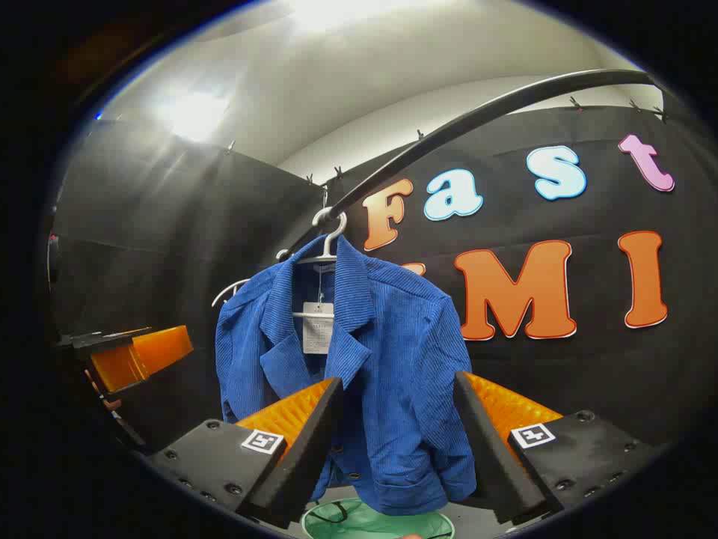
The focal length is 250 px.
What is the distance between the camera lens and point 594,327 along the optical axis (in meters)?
0.39

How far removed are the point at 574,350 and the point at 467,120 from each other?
0.68 metres

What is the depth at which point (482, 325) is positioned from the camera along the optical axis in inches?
24.29

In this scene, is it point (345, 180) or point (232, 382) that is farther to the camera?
point (345, 180)

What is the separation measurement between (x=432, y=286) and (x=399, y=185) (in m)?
0.75

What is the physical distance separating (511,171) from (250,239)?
1108mm

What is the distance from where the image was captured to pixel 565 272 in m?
0.48

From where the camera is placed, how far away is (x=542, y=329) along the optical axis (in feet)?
1.62

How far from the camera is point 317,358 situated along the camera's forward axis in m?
0.38

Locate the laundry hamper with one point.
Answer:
(376, 519)

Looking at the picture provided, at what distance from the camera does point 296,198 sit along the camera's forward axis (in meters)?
1.20

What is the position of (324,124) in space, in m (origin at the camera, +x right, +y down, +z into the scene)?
(-0.401, -1.604, 1.948)

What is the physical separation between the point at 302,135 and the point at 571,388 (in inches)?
111.75

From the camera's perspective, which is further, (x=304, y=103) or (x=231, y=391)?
(x=304, y=103)

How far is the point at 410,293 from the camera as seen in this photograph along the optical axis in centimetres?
32.6

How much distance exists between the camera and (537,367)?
0.47m

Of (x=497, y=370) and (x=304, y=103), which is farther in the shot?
(x=304, y=103)

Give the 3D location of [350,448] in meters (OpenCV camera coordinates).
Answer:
(-0.030, 0.344, 0.303)
